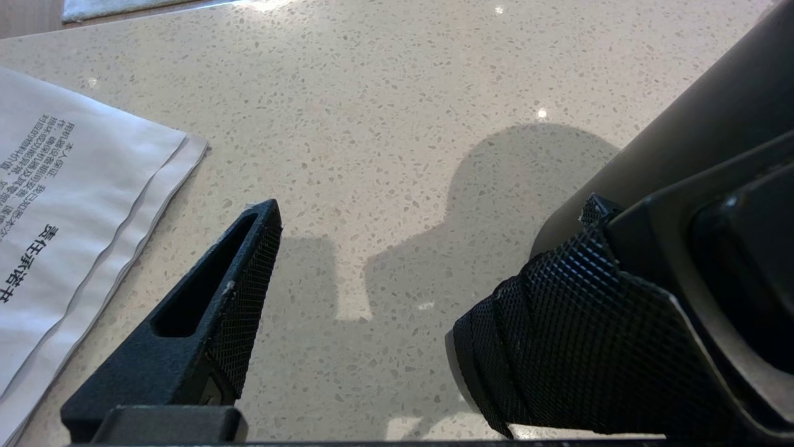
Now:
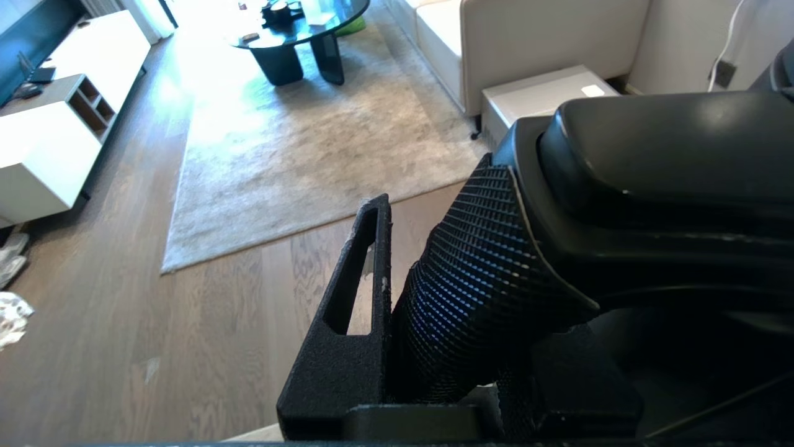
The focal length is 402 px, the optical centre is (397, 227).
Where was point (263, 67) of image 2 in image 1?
out of view
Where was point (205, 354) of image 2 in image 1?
hidden
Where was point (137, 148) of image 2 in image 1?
out of view
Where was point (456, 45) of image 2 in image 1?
out of view
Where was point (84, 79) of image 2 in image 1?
out of view
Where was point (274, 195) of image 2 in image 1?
out of view
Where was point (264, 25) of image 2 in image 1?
out of view
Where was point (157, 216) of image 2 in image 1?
out of view
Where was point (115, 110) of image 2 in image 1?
out of view
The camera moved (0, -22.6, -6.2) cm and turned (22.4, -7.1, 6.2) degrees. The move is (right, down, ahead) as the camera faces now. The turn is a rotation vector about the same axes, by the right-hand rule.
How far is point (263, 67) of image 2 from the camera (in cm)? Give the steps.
Same point in image 1: out of view, so can't triangulate
Estimated depth ≈ 269.8 cm
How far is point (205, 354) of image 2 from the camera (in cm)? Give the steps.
Same point in image 1: hidden, so can't triangulate
Estimated depth ≈ 148.4 cm
